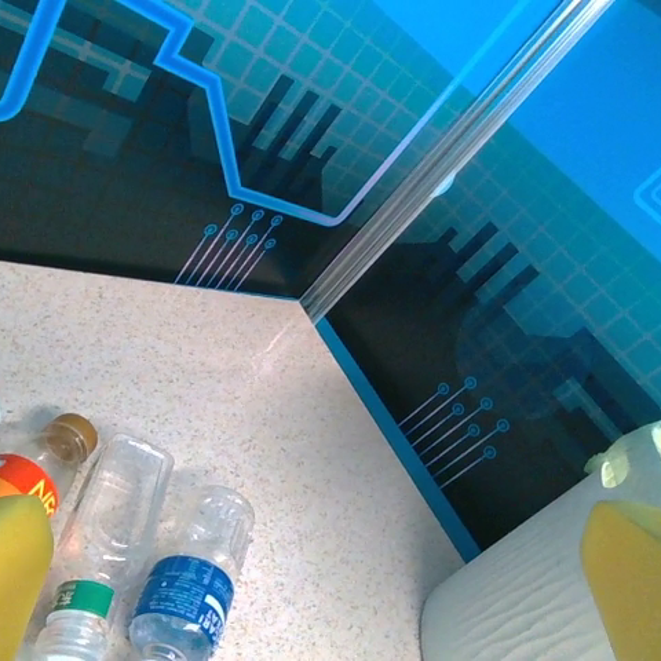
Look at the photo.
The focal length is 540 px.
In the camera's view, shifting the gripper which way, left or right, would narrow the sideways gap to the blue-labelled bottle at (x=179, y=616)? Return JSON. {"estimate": "left"}
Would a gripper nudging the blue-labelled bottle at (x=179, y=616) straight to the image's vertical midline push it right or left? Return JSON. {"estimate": "right"}
